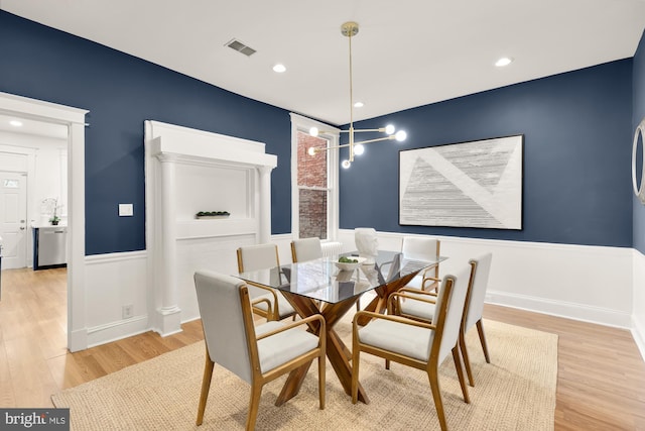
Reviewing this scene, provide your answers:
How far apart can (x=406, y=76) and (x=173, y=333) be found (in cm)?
374

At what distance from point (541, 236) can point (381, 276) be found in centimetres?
256

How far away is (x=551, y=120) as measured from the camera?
3621mm

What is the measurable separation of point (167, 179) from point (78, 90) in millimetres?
1031

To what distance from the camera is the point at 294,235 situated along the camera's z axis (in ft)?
15.8

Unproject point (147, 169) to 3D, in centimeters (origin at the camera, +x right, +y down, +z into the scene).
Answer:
(-179, -47, 320)

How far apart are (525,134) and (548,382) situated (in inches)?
109

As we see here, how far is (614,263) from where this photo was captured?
10.9ft

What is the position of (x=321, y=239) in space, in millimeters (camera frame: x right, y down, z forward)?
(-9, 431, 5566)

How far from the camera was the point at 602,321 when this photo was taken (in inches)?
132

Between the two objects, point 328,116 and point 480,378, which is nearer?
point 480,378

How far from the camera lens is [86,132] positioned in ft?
9.22

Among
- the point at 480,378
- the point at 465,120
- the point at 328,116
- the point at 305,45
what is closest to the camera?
the point at 480,378

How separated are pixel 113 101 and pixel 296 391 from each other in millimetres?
3034

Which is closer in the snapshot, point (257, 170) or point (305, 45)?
point (305, 45)

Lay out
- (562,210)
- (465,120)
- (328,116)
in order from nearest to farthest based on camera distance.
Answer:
(562,210) < (465,120) < (328,116)

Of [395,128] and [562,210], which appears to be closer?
[562,210]

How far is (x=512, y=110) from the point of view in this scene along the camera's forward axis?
3855 millimetres

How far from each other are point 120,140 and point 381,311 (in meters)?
2.96

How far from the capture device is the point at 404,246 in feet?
12.4

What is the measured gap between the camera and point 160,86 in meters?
3.31

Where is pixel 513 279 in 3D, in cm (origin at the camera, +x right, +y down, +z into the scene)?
(238, 79, 390)

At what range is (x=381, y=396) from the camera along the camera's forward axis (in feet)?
6.83
